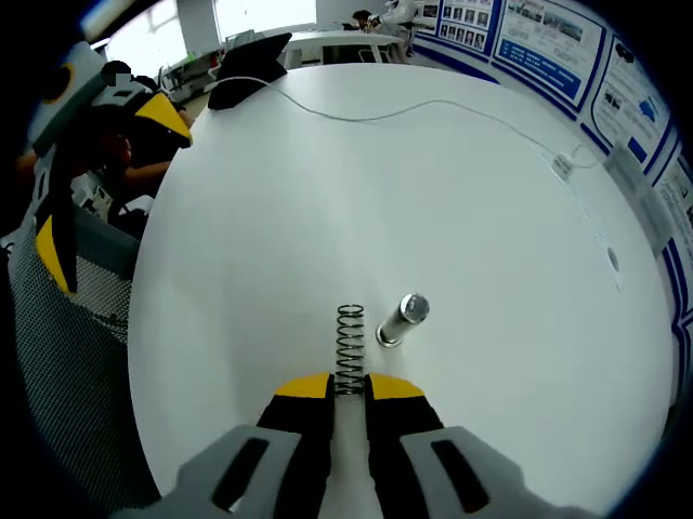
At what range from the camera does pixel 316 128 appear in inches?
9.44

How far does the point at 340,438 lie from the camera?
0.340 ft

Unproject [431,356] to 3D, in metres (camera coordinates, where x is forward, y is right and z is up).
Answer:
(0.126, 0.050, -0.055)

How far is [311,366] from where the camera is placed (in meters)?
0.12

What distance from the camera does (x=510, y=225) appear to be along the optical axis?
174mm

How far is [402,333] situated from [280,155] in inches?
8.29

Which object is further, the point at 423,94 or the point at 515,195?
the point at 423,94

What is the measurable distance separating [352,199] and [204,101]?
3989 mm

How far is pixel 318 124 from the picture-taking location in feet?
0.80

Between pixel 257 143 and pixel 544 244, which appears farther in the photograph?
pixel 257 143

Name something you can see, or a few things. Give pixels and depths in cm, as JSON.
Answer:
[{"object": "pin", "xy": [403, 320], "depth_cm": 8.2}, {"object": "spring", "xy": [349, 341], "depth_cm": 13.1}]

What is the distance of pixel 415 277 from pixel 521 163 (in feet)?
0.85

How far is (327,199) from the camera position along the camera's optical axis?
182 mm

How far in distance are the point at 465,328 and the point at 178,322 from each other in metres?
0.20

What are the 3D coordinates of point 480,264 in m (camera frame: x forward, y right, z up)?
(0.155, 0.099, 0.002)

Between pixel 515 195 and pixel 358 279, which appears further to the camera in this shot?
pixel 515 195

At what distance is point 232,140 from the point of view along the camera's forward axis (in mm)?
238

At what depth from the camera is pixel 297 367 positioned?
0.12 m
